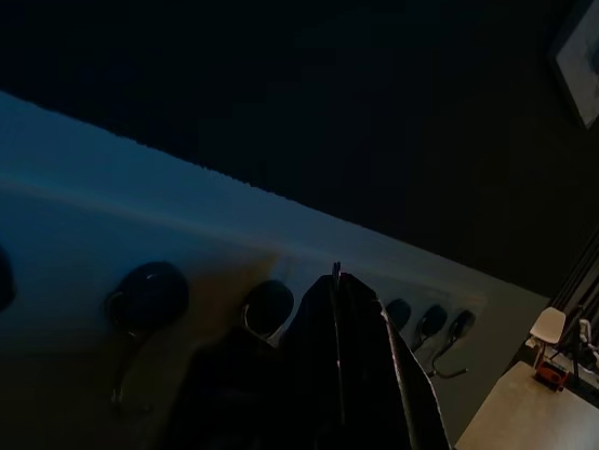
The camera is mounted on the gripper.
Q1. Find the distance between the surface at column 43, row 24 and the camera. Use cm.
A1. approx. 8.2 cm

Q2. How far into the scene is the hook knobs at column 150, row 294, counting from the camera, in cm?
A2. approx. 11.2 cm

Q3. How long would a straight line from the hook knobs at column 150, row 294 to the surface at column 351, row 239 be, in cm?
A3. approx. 8.0 cm

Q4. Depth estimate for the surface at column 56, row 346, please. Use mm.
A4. approx. 105 mm

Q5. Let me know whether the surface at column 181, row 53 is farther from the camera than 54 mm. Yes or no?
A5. yes

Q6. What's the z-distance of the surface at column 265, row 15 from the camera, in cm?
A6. approx. 10.9 cm

